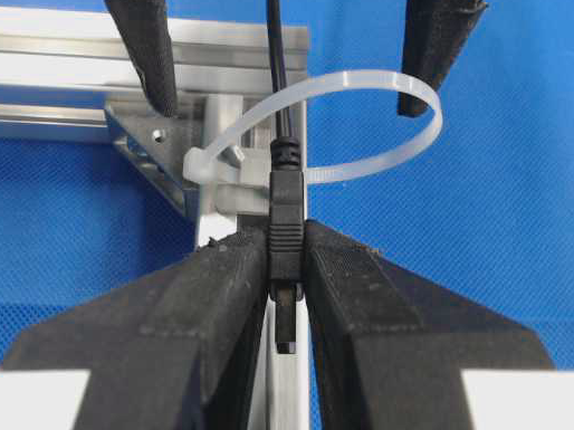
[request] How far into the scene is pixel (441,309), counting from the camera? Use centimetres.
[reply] 8.5 cm
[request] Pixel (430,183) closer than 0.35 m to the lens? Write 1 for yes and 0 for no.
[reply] 1
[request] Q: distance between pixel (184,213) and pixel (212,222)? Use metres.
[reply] 0.024 m
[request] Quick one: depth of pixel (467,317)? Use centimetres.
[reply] 8.1 cm
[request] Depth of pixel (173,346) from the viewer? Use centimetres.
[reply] 7.3 cm
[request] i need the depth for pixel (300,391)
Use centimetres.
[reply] 16.7 cm
